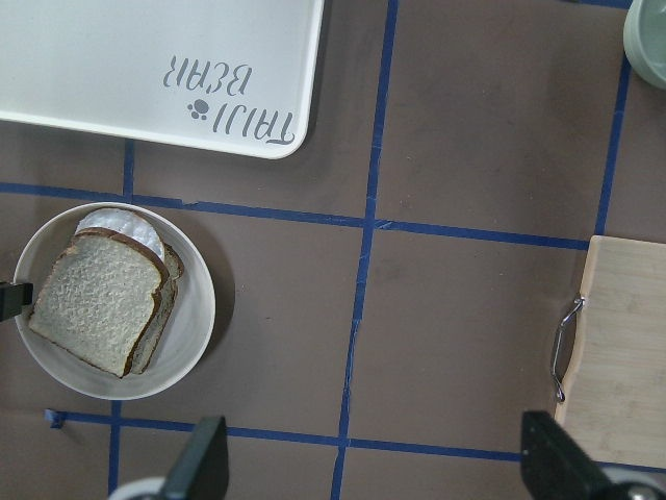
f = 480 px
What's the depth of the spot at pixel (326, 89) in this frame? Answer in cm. ~47.1 cm
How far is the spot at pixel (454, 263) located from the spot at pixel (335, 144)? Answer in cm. ~17.0 cm
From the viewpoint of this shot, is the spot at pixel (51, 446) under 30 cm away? No
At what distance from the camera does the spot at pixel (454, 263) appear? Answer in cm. ~49.6 cm
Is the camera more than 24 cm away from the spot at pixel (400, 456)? Yes
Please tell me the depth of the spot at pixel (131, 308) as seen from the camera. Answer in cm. ~45.9 cm
